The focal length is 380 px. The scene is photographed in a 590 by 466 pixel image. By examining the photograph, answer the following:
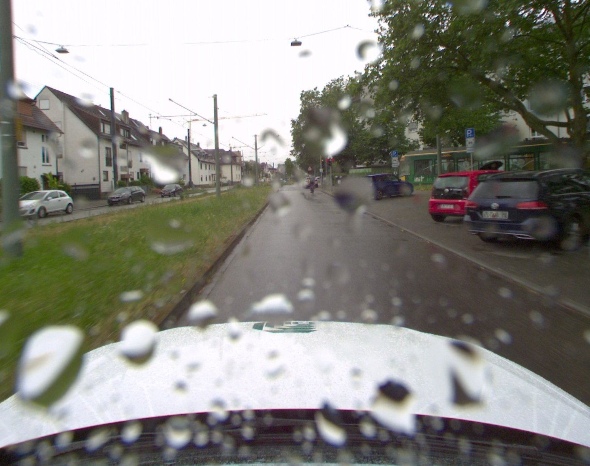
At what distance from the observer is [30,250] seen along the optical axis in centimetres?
708

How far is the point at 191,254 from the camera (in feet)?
22.5

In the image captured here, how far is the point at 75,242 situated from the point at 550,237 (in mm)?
8546

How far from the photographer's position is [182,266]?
5.88 meters

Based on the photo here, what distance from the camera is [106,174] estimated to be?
42883 mm

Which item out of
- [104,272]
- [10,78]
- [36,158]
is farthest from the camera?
[36,158]

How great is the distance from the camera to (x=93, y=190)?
1495 inches

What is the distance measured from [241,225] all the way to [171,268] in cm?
576

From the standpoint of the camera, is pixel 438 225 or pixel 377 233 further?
pixel 438 225

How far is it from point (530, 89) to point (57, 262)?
27034mm

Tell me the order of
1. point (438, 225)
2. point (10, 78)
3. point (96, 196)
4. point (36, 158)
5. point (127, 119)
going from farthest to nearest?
point (127, 119), point (96, 196), point (36, 158), point (438, 225), point (10, 78)

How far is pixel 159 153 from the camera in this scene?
59.9 metres

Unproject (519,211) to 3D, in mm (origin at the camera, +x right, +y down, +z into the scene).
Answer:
(3982, -410, 7035)

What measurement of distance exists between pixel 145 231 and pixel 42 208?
15409 mm

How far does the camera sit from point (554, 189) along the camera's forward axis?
6.99 meters

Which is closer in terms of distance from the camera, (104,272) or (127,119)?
(104,272)

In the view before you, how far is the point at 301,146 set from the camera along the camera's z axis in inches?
2928

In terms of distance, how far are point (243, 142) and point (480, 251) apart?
4362 cm

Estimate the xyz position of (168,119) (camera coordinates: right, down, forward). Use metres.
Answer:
(-8.48, -7.44, 24.28)

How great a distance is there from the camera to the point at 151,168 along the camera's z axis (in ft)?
186

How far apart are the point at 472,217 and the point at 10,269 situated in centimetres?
814

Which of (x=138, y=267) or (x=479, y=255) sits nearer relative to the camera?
(x=138, y=267)

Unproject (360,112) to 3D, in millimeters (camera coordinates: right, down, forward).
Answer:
(10856, -20053, 62838)
